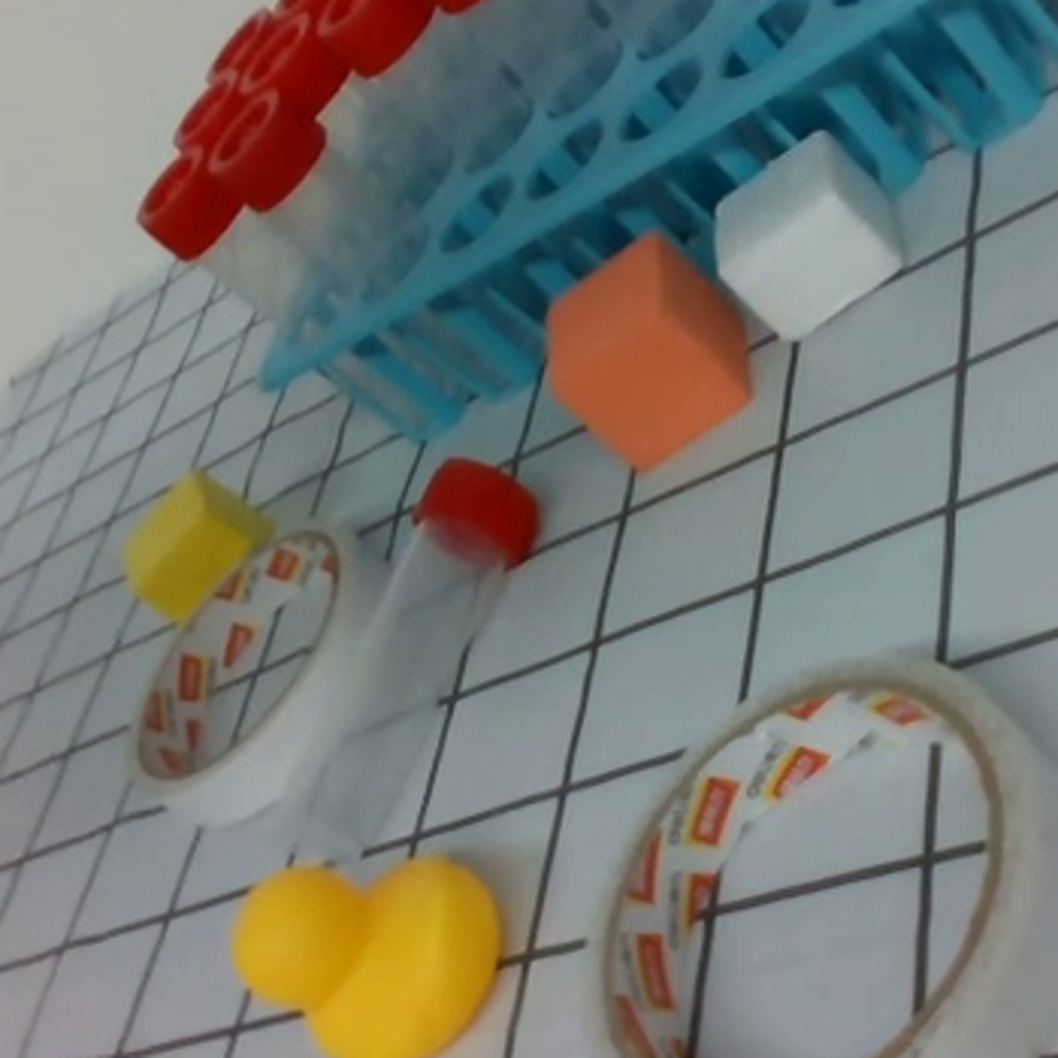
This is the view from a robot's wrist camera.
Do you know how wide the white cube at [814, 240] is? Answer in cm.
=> 4.3 centimeters
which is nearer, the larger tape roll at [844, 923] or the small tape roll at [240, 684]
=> Going with the larger tape roll.
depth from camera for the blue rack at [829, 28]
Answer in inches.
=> The blue rack at [829, 28] sits about 15.6 inches away.
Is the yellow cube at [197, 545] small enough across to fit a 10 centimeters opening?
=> Yes
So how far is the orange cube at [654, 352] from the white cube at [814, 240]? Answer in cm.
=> About 4.3 centimeters apart.
